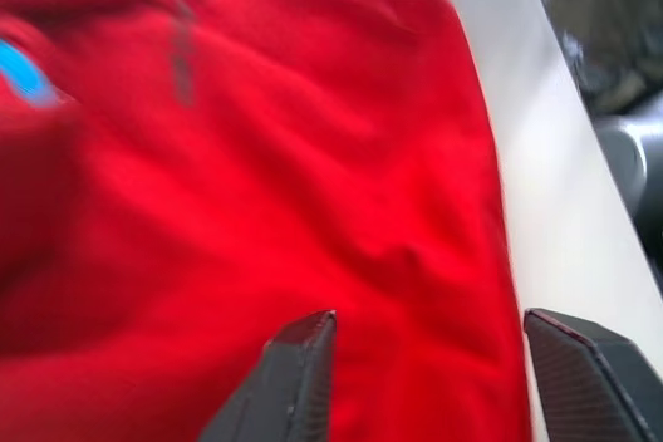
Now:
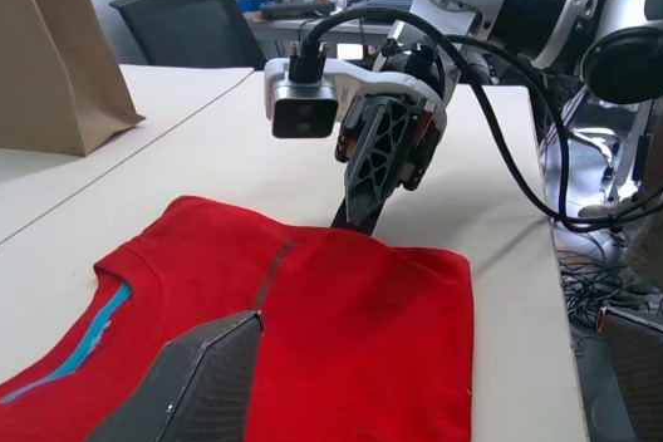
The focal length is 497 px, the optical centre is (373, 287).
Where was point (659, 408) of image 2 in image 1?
on the gripper
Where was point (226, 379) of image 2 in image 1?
on the gripper
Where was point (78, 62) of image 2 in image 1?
out of view
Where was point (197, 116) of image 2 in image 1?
out of view
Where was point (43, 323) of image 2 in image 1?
out of view
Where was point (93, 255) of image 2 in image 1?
out of view
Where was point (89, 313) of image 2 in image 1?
out of view
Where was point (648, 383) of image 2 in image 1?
on the gripper
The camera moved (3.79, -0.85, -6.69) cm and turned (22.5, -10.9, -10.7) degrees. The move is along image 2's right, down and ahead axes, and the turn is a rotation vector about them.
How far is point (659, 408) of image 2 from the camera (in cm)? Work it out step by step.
Match in image 1: it moves with the camera, so can't triangulate
Depth by eye: about 8.1 cm
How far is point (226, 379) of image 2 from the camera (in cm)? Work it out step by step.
Match in image 1: it moves with the camera, so can't triangulate
Depth by eye: about 7.9 cm
